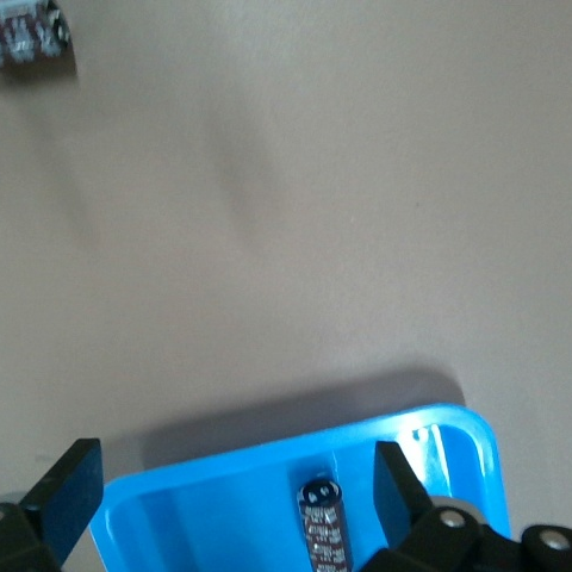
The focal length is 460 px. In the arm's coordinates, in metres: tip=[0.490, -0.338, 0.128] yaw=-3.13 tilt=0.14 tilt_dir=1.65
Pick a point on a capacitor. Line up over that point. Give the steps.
Capacitor: at (323, 527)
Going straight down, the gripper lands at: (248, 339)
Gap right in the picture ~ 0.045 m
Gap up in the picture ~ -0.119 m
Picture right, in the arm's axes = (cos(yaw), sin(yaw)) = (cos(-3.13), sin(-3.13)) = (-1.000, -0.012)
Picture up, in the arm's axes = (-sin(yaw), cos(yaw)) = (0.012, -1.000)
Move = gap right * picture right + gap up * picture up = 0.045 * (-1.000, -0.012) + (-0.119) * (0.012, -1.000) = (-0.046, 0.118) m
Target = tip + move = (0.490, -0.338) + (-0.046, 0.118) = (0.444, -0.220) m
Distance to move = sqrt((-0.046)**2 + 0.118**2) = 0.127 m
Lined up before moving (within 0.02 m)? 0.127 >= 0.02, so no
